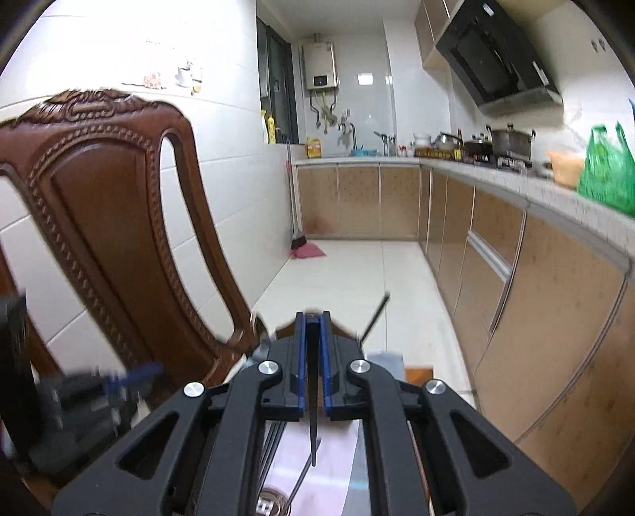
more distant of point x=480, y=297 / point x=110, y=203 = point x=480, y=297
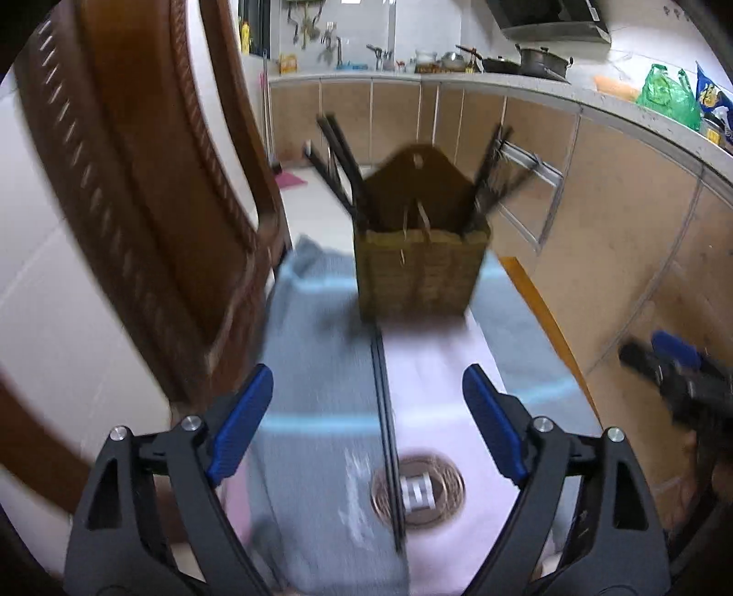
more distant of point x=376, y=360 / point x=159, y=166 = point x=376, y=360
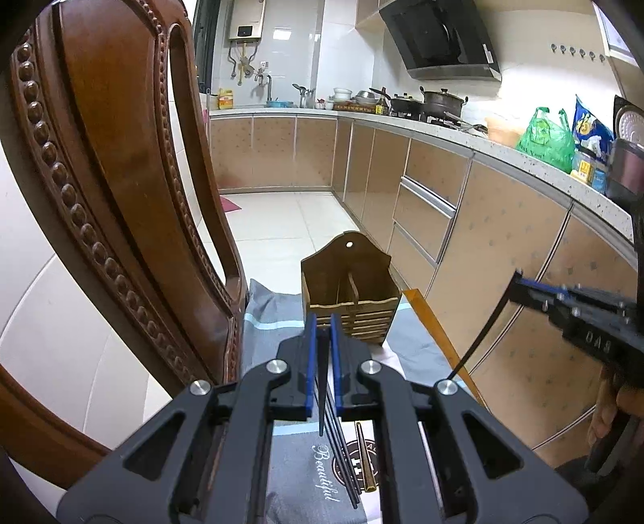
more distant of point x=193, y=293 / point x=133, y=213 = point x=193, y=293
